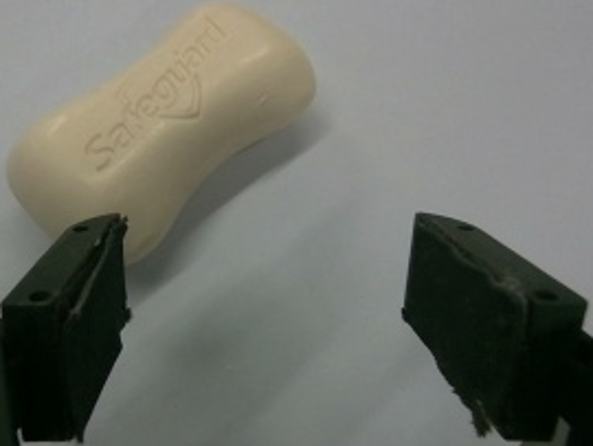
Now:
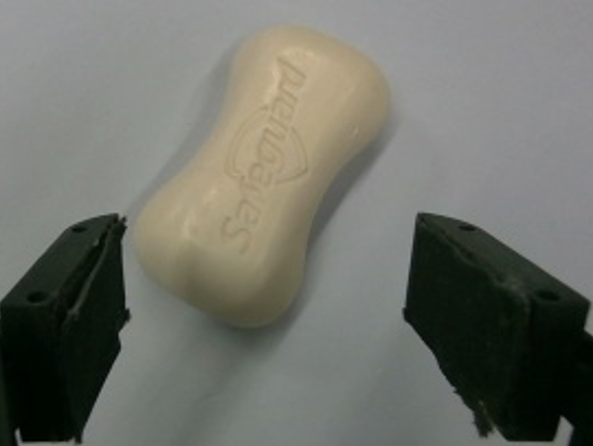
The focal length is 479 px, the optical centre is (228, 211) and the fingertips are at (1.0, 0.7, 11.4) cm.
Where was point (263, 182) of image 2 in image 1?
[147, 113]
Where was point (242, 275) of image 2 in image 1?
[91, 190]
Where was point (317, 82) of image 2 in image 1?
[234, 41]
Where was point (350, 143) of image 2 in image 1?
[254, 109]
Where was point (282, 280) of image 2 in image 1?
[137, 208]
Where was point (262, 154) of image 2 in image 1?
[157, 89]
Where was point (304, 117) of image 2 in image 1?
[210, 67]
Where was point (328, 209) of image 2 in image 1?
[227, 193]
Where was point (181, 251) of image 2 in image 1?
[38, 154]
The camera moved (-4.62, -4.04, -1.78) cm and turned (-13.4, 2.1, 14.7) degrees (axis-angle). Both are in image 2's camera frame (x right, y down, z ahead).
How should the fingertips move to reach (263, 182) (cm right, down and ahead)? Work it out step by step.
Match in image 1: (147, 113)
Lens distortion: small
With the camera's turn undone = (147, 113) rotated by (13.4, -2.1, -14.7) degrees = (83, 17)
Disparity in x = 83 - 263 = -180 px
Pixels from centre = 83 - 228 = -145 px
Depth = (focal length * move right - pixels from centre * move ahead) / disparity = (479 * (-4.62) - (-145) * (-1.78)) / (-180) = (-2212.98 - 258.1) / (-180) = -2471.08 / (-180) = 13.7 cm
Right of the camera = (x - centre x) * depth / focal length = (263 - 228) * 13.7 / 479 = 1.0 cm
Down from the camera = (y - centre y) * depth / focal length = (182 - 211) * 13.7 / 479 = -0.8 cm
From the fingertips = (right, down, depth) - fingertips = (1.0, -0.8, 13.7) - (1.0, 0.7, 11.4) = (0.0, -1.5, 2.3) cm
Would the fingertips close on that exact spot? no
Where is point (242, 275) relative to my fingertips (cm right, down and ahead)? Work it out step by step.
Match in image 1: (91, 190)
Lens distortion: small
With the camera's turn undone = (91, 190) rotated by (13.4, -2.1, -14.7) degrees = (52, 115)
Disparity in x = 52 - 242 = -190 px
Pixels from centre = 52 - 228 = -176 px
Depth = (focal length * move right - pixels from centre * move ahead) / disparity = (479 * (-4.62) - (-176) * (-1.78)) / (-190) = (-2212.98 - 313.28) / (-190) = -2526.26 / (-190) = 13.3 cm
Right of the camera = (x - centre x) * depth / focal length = (242 - 228) * 13.3 / 479 = 0.4 cm
Down from the camera = (y - centre y) * depth / focal length = (275 - 211) * 13.3 / 479 = 1.8 cm
From the fingertips = (right, down, depth) - fingertips = (0.4, 1.8, 13.3) - (1.0, 0.7, 11.4) = (-0.6, 1.1, 1.9) cm
Would the fingertips close on that exact spot? no
